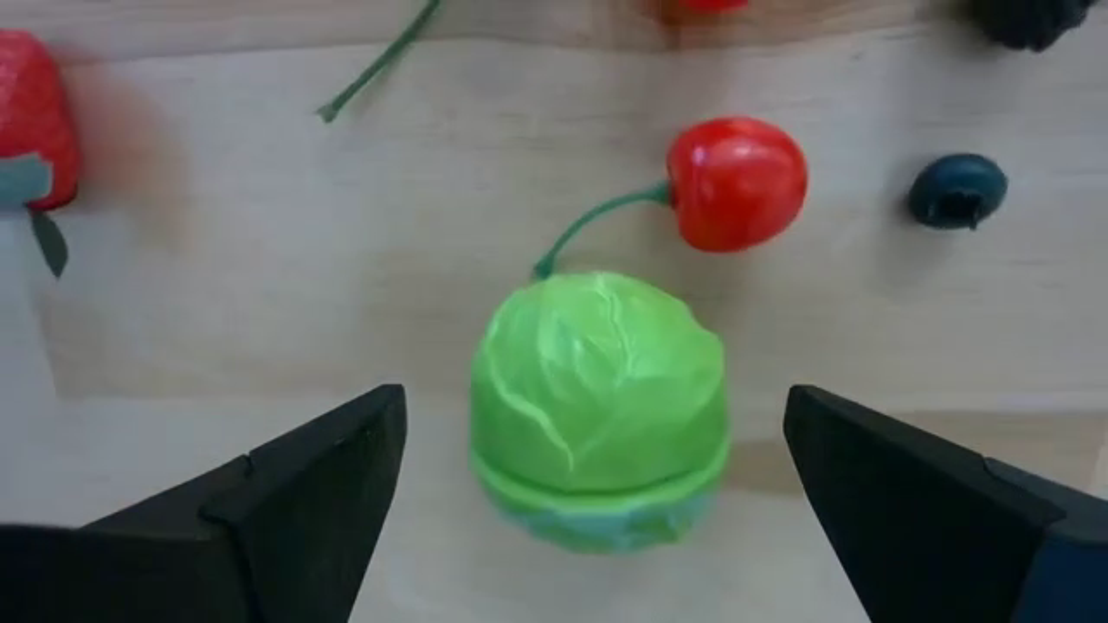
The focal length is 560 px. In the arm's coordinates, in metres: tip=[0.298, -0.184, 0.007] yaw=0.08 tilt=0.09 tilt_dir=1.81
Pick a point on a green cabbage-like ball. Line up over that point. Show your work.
Green cabbage-like ball: at (596, 404)
Where the gripper would land: (610, 413)
Gap right in the picture ≈ -0.003 m
Gap up in the picture ≈ 0.010 m
Picture right, in the arm's axes = (cos(yaw), sin(yaw)) = (cos(0.08), sin(0.08)) = (0.997, 0.080)
Picture up, in the arm's axes = (-sin(yaw), cos(yaw)) = (-0.080, 0.997)
Move = gap right × picture right + gap up × picture up = -0.003 × (0.997, 0.080) + 0.010 × (-0.080, 0.997) = (-0.004, 0.010) m
Goal = tip + move = (0.298, -0.184) + (-0.004, 0.010) = (0.294, -0.174) m
Distance to move = √((-0.004)² + 0.010²) = 0.011 m
Lined up before moving (within 0.02 m)? 0.011 < 0.02, so yes
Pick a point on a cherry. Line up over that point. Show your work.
Cherry: at (738, 182)
Where the gripper would land: (610, 413)
Gap right in the picture ≈ 0.022 m
Gap up in the picture ≈ 0.044 m
Picture right, in the arm's axes = (cos(yaw), sin(yaw)) = (cos(0.08), sin(0.08)) = (0.997, 0.080)
Picture up, in the arm's axes = (-sin(yaw), cos(yaw)) = (-0.080, 0.997)
Move = gap right × picture right + gap up × picture up = 0.022 × (0.997, 0.080) + 0.044 × (-0.080, 0.997) = (0.018, 0.046) m
Goal = tip + move = (0.298, -0.184) + (0.018, 0.046) = (0.316, -0.138) m
Distance to move = √(0.018² + 0.046²) = 0.049 m
Lined up before moving (within 0.02 m)? 0.049 ≥ 0.02, so no
